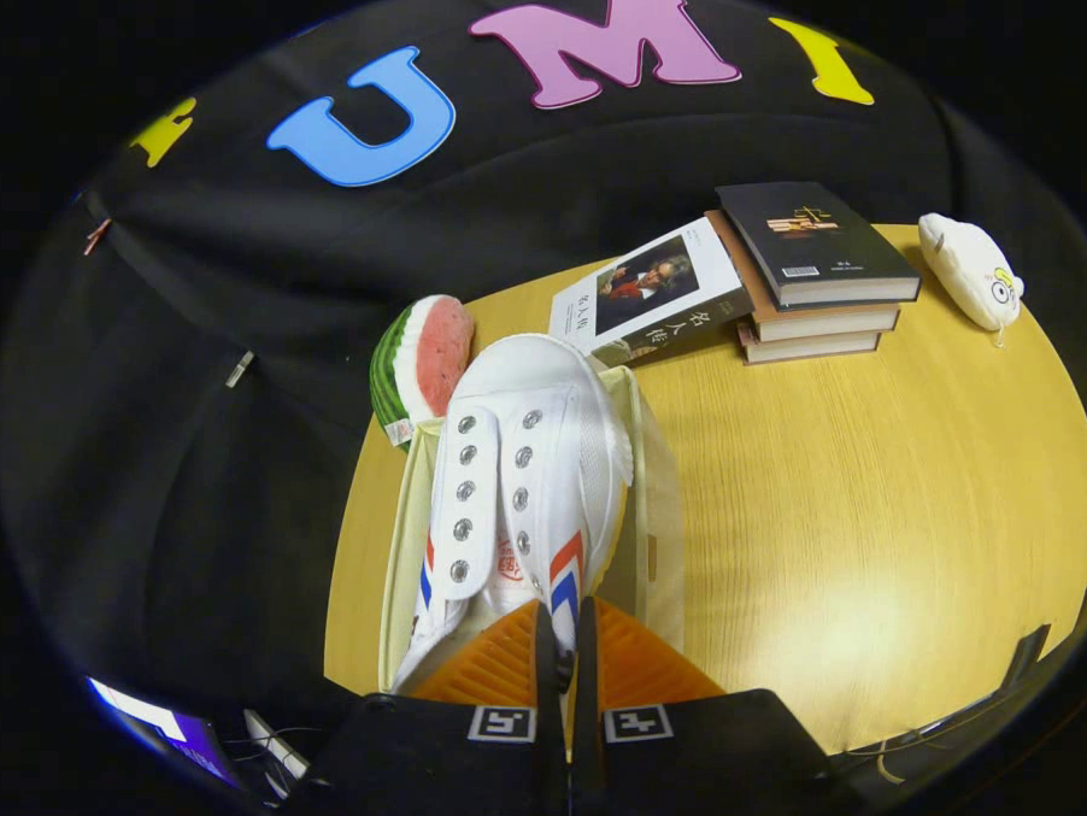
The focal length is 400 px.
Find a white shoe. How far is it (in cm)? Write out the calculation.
Pixel: (536, 464)
Edge pixels: (432, 506), (616, 540)
Span in pixels = √((616 − 432)² + (540 − 506)²) = 187 px
True span ≈ 7.5 cm
Distance from the camera = focal length × true span / span in pixels = 400 × 7.5 / 187 = 16.0 cm
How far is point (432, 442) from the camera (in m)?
0.303
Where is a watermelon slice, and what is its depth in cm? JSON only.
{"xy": [423, 346], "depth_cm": 49.5}
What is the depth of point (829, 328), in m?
0.337
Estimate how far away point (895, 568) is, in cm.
25.3
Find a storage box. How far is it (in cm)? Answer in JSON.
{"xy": [642, 579], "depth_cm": 18.1}
